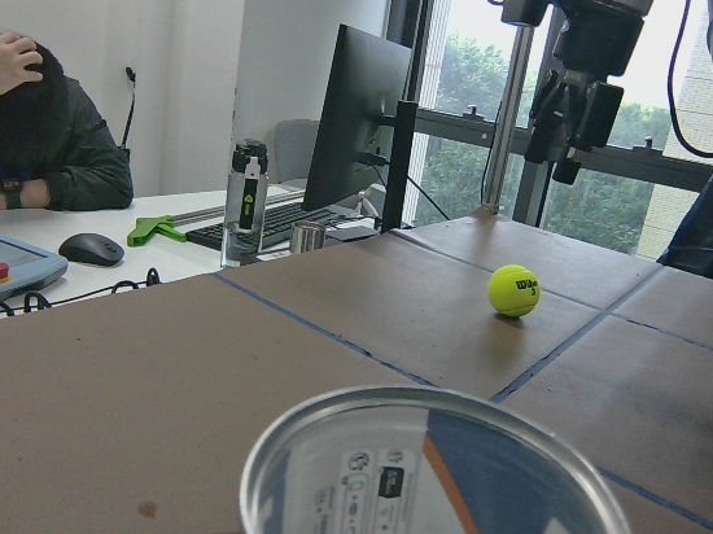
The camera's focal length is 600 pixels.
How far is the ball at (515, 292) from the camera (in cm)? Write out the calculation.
Real span: about 6.7 cm
Opposite edges: (495, 272), (532, 309)
Apparent span = sqrt((532 - 495)^2 + (309 - 272)^2) = 52 px
Distance = focal length * real span / apparent span = 600 * 6.7 / 52 = 77.3 cm
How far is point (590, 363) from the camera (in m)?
0.691
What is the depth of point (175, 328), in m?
0.623
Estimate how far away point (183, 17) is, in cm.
242.4
